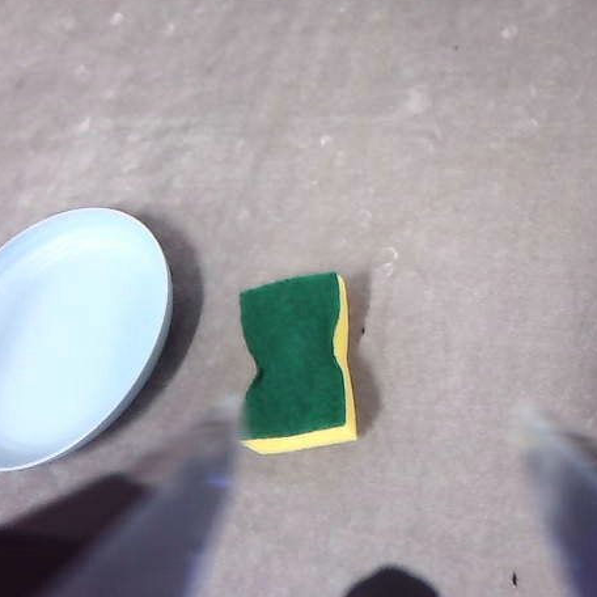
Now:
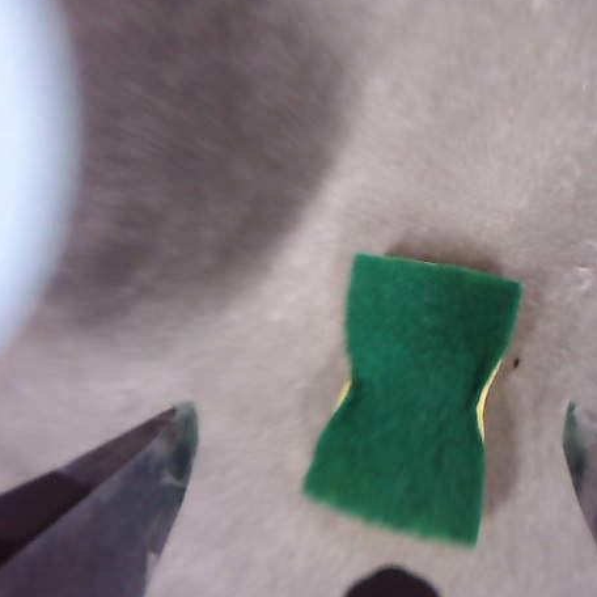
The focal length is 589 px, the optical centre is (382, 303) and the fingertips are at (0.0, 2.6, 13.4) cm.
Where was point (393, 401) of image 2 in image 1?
[279, 362]
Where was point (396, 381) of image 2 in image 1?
[278, 351]
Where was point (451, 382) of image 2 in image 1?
[308, 338]
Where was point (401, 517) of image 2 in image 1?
[297, 423]
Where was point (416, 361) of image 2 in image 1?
[286, 335]
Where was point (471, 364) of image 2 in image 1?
[318, 324]
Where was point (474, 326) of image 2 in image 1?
[315, 303]
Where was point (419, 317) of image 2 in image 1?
[282, 310]
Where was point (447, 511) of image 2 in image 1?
[322, 408]
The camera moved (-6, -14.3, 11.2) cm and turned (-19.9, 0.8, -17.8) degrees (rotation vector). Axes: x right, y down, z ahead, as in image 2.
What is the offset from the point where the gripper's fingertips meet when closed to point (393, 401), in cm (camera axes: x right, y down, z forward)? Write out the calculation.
Same point in image 1: (279, 362)
Lens distortion: small
With the camera's turn undone = (279, 362) rotated by (19.9, -0.8, 17.8) degrees = (286, 120)
Disparity in y = 120 - 401 = -281 px
Pixels from centre = 120 - 303 = -183 px
Depth = (focal length * move down - pixels from centre * move ahead) / disparity = (589 * (-14.3) - (-183) * 11.2) / (-281) = (-8422.7 - (-2049.6)) / (-281) = -6373.1 / (-281) = 22.7 cm
Right of the camera = (x - centre x) * depth / focal length = (393 - 382) * 22.7 / 589 = 0.4 cm
Down from the camera = (y - centre y) * depth / focal length = (401 - 303) * 22.7 / 589 = 3.8 cm
Offset = (right, down, depth) - fingertips = (0.4, 3.8, 22.7) - (0.0, 2.6, 13.4) = (0.4, 1.2, 9.3) cm
Is that point where the fingertips would close? no
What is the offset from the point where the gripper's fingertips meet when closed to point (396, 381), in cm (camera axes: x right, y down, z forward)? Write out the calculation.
Same point in image 1: (278, 351)
Lens distortion: small
With the camera's turn undone = (278, 351) rotated by (19.9, -0.8, 17.8) degrees = (288, 108)
Disparity in y = 108 - 381 = -273 px
Pixels from centre = 108 - 303 = -195 px
Depth = (focal length * move down - pixels from centre * move ahead) / disparity = (589 * (-14.3) - (-195) * 11.2) / (-273) = (-8422.7 - (-2184)) / (-273) = -6238.7 / (-273) = 22.9 cm
Right of the camera = (x - centre x) * depth / focal length = (396 - 382) * 22.9 / 589 = 0.5 cm
Down from the camera = (y - centre y) * depth / focal length = (381 - 303) * 22.9 / 589 = 3.0 cm
Offset = (right, down, depth) - fingertips = (0.5, 3.0, 22.9) - (0.0, 2.6, 13.4) = (0.5, 0.4, 9.5) cm
Is that point where the fingertips would close? no
